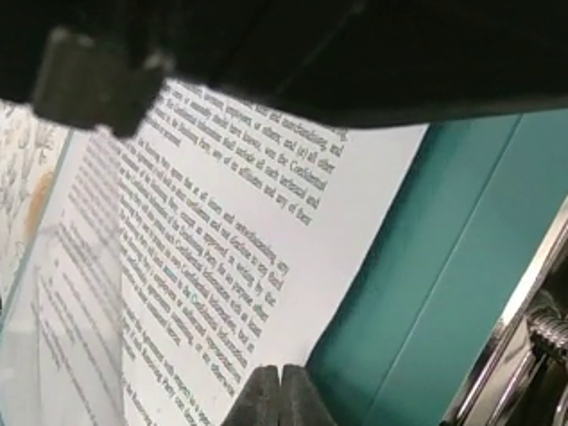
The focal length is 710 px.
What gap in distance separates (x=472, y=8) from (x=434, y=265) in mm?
76

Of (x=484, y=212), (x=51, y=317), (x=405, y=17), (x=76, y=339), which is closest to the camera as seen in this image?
(x=405, y=17)

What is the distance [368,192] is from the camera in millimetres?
157

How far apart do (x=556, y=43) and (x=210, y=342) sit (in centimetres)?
13.9

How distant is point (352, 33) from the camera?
0.062 metres

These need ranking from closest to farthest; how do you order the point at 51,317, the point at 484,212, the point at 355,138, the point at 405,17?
the point at 405,17 → the point at 484,212 → the point at 355,138 → the point at 51,317

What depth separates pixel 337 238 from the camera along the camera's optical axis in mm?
161

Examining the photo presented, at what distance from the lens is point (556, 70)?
7.5cm

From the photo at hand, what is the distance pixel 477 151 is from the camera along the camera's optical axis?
136 millimetres

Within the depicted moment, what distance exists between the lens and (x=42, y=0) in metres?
0.035

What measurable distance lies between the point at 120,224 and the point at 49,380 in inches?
2.88

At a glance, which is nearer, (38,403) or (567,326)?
(567,326)

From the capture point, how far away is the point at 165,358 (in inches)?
8.26

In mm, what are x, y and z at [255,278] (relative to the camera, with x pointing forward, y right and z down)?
(183, -7, 17)

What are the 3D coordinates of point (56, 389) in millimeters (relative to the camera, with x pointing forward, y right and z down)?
(269, -89, 69)

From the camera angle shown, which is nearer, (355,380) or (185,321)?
(355,380)

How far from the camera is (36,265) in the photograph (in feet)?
1.057

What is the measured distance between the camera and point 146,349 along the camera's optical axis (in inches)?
8.64

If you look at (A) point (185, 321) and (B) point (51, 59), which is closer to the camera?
(B) point (51, 59)

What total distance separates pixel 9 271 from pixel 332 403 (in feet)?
0.823

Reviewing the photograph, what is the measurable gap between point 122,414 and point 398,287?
0.119 metres

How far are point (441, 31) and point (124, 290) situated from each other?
0.194m

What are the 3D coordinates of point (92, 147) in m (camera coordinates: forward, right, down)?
(0.301, -0.081, -0.027)
